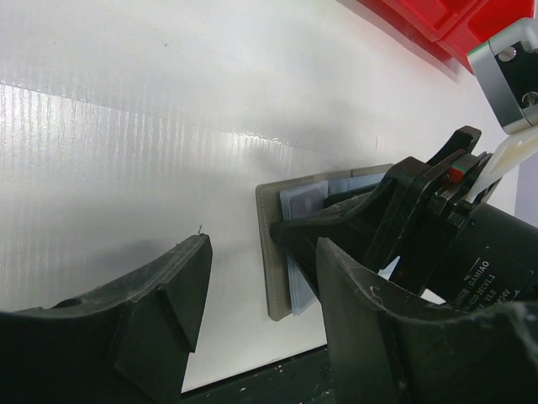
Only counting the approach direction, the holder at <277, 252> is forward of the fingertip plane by 2 inches.
